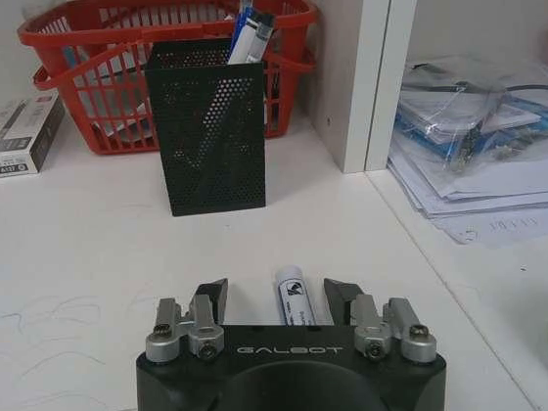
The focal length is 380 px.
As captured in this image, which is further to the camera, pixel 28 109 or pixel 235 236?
pixel 28 109

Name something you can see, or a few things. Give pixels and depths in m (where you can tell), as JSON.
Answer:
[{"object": "black mesh pen cup", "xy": [206, 138]}, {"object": "white-barrelled marker pen", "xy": [293, 296], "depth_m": 0.206}]

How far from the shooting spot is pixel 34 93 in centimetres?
46.1

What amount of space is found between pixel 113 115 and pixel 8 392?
22.8 centimetres

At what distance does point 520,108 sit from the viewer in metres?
0.364

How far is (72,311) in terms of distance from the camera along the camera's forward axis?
0.216m

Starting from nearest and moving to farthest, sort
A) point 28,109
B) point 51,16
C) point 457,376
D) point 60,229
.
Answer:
point 457,376
point 60,229
point 51,16
point 28,109

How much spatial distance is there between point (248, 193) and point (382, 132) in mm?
122

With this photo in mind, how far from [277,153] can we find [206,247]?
0.138 meters

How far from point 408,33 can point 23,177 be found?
337 mm

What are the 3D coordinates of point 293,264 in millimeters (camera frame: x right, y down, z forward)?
(12, 38, 247)

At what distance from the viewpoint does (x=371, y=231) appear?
273mm

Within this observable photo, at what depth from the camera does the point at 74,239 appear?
0.872 feet

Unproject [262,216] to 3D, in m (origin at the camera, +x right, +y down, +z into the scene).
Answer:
(-0.009, 0.008, 0.286)

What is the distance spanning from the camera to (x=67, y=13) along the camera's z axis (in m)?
0.382

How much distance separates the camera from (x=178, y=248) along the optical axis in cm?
25.9

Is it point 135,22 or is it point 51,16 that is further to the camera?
point 135,22

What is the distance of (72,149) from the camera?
372 mm
